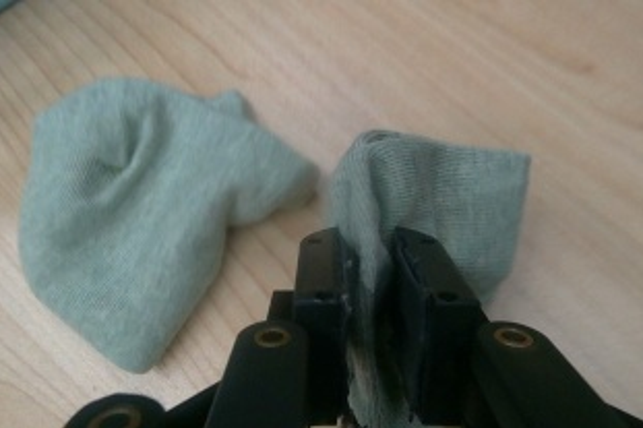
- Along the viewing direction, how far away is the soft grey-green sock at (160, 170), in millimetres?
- About 135 millimetres.
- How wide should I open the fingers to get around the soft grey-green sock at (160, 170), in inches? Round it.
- Best guess: 4 inches.
